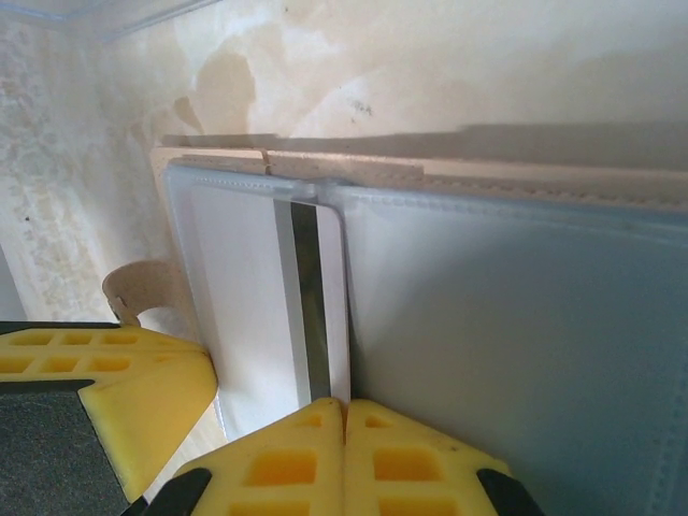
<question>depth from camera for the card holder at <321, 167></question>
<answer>0.087 metres</answer>
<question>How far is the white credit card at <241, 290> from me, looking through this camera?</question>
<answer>0.113 metres</answer>
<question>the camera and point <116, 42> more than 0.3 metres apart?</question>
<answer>nope</answer>
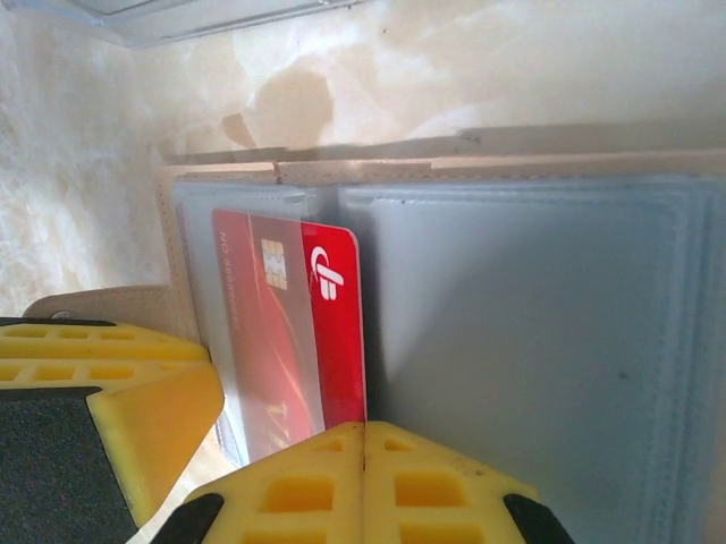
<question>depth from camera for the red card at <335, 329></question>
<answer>0.095 metres</answer>
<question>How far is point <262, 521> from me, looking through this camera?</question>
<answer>0.058 metres</answer>
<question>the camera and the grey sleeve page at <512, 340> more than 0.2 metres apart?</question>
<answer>nope</answer>
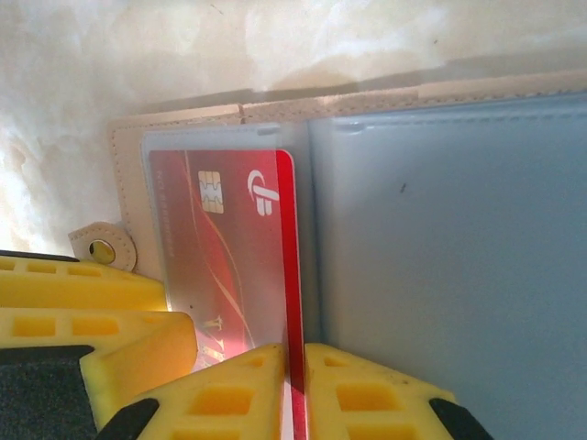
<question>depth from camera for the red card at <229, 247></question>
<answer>0.097 metres</answer>
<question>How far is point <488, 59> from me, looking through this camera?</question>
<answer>0.065 metres</answer>
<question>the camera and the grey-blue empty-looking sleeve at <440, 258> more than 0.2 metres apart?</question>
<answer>nope</answer>
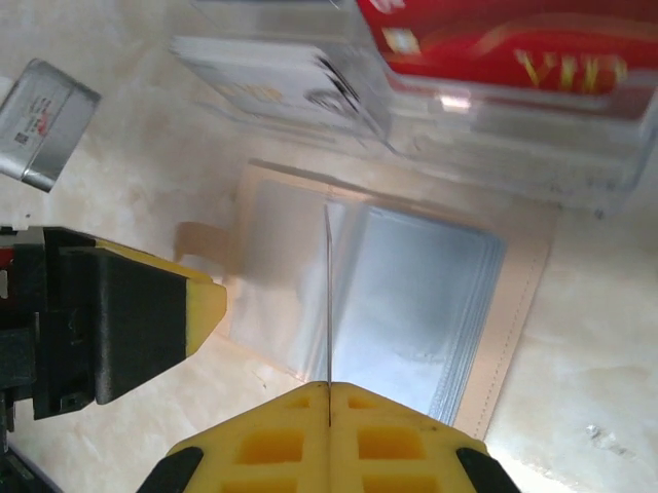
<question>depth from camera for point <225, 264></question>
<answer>0.243 metres</answer>
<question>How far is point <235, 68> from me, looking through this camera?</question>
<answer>0.172 metres</answer>
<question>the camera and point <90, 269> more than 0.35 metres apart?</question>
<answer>nope</answer>
